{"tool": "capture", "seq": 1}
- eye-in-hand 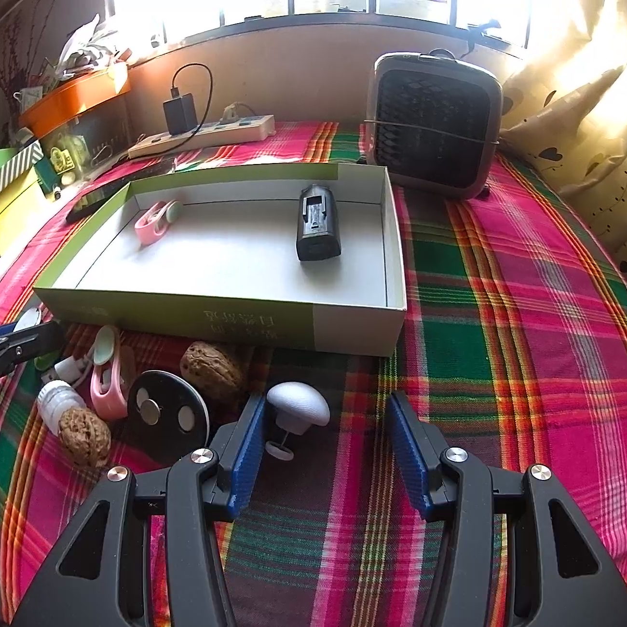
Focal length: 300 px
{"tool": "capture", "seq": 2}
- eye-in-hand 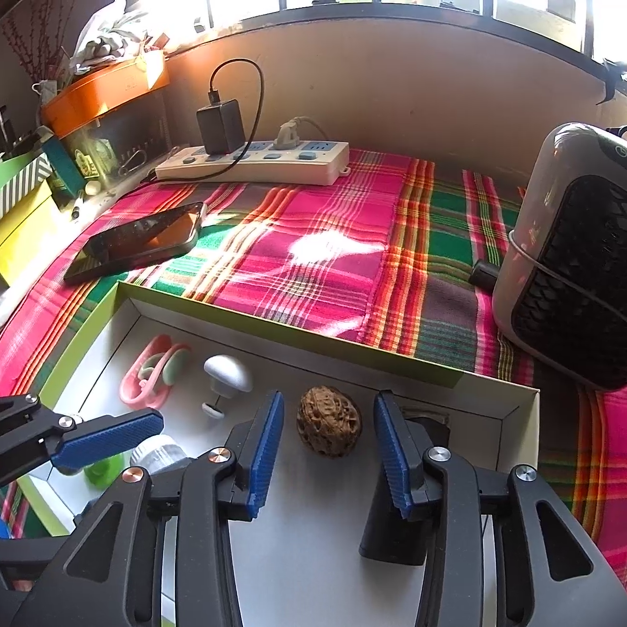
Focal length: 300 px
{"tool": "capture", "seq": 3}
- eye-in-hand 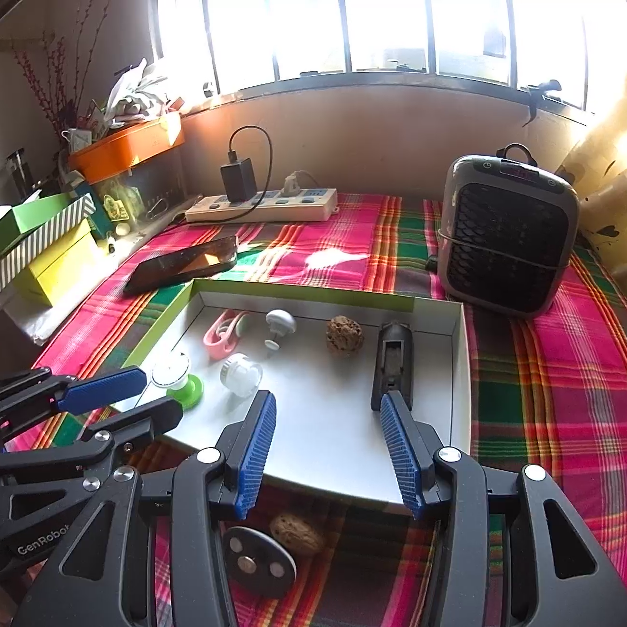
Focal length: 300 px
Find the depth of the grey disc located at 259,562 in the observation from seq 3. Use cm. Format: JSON {"answer_cm": 11.0}
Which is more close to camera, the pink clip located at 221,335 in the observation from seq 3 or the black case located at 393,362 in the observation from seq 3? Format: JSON {"answer": "black case"}
